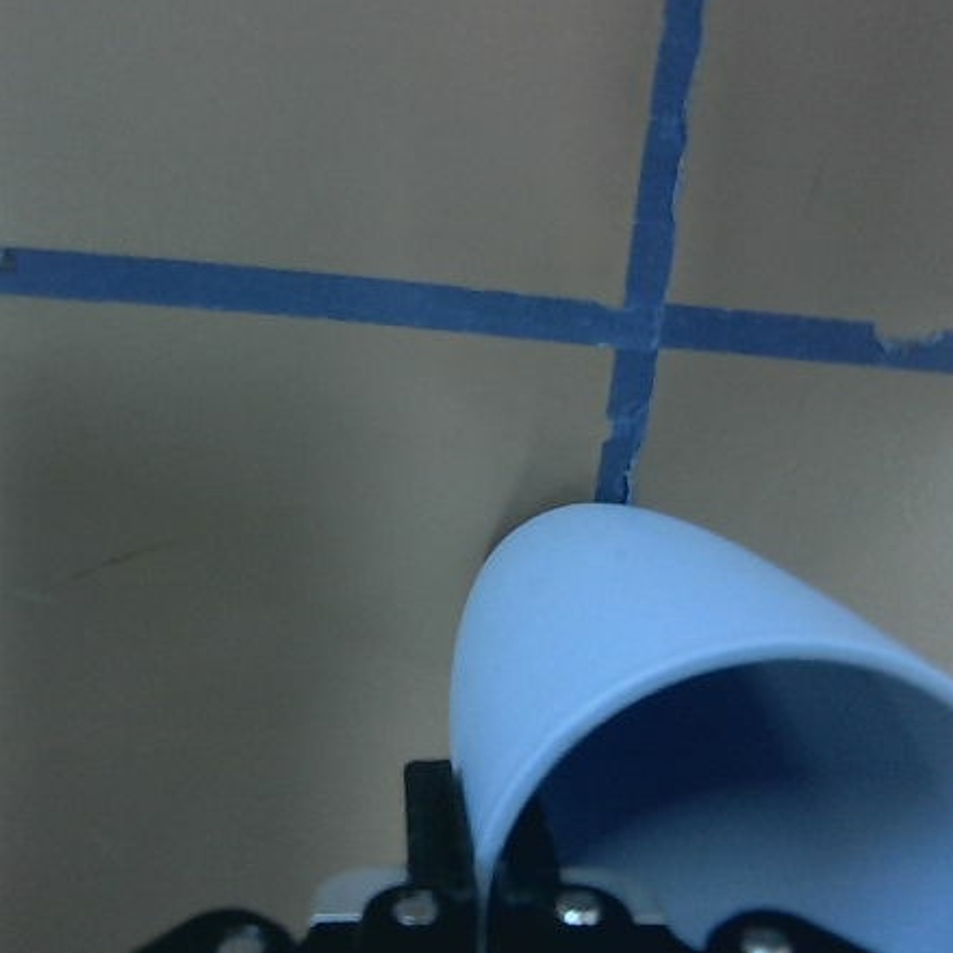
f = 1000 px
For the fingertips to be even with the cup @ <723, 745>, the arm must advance 5 centimeters.
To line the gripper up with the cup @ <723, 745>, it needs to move 6 centimeters right.
